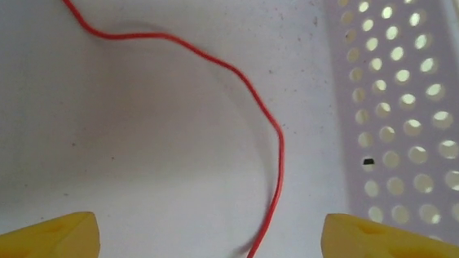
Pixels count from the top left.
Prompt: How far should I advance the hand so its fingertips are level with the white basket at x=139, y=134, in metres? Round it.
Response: 0.08 metres

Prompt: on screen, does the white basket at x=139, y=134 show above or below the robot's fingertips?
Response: Above

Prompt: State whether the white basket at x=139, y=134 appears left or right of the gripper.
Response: Left

